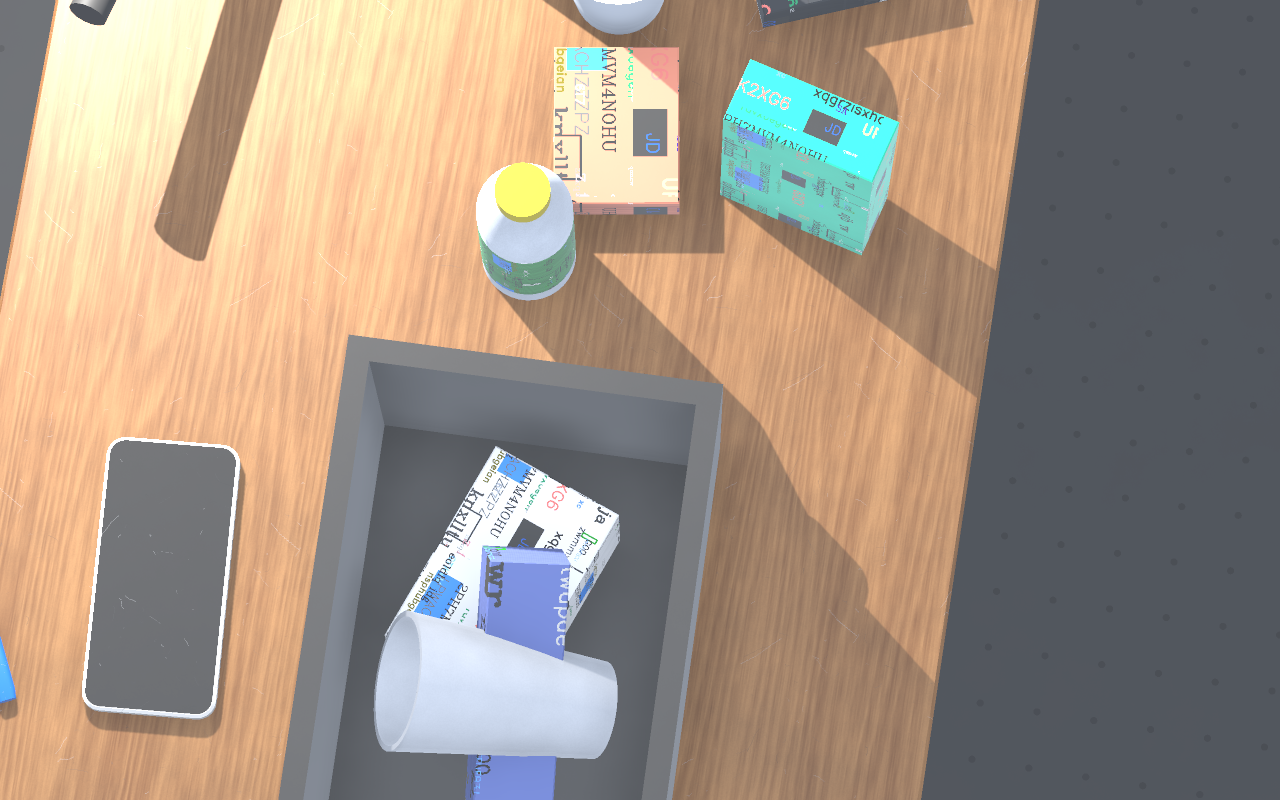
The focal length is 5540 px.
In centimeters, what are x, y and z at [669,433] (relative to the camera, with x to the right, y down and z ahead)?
(1.6, 1.8, 300.7)

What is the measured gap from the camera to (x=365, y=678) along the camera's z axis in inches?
120.58

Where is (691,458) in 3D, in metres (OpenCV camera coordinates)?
(0.027, 0.031, 2.917)

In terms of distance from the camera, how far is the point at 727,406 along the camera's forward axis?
10.160 ft

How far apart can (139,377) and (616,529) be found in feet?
0.948

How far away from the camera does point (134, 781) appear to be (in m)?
3.054

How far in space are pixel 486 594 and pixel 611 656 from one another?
150mm

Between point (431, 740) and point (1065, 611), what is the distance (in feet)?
3.055

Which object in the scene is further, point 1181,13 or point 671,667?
point 1181,13

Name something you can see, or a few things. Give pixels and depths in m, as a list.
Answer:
- phone (161, 578): 3.070 m
- cup (487, 694): 2.911 m

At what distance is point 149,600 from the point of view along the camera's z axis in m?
3.067

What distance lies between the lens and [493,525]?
118.19 inches

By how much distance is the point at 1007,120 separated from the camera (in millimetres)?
3130

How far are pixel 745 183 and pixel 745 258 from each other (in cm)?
5.9

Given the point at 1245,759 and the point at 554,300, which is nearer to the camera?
the point at 554,300

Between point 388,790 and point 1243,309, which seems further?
point 1243,309

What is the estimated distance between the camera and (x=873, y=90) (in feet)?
10.283

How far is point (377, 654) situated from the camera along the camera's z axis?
3066 millimetres
